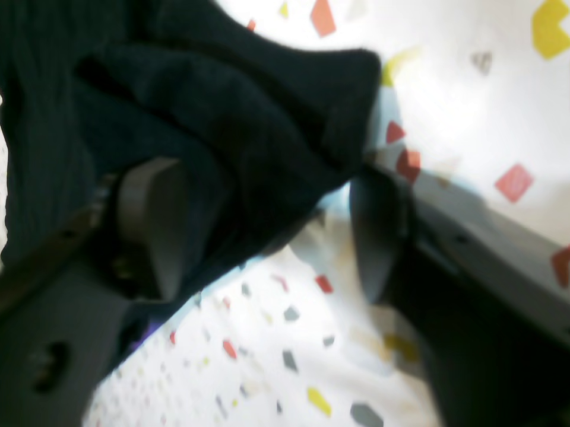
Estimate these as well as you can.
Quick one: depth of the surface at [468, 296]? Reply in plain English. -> Roughly 6.3 cm.
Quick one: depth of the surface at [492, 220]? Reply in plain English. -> Roughly 8.6 cm.
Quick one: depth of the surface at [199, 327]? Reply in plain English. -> Roughly 19.1 cm.
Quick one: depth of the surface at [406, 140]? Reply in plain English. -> Roughly 9.3 cm.
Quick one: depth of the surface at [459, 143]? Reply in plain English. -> Roughly 8.6 cm.
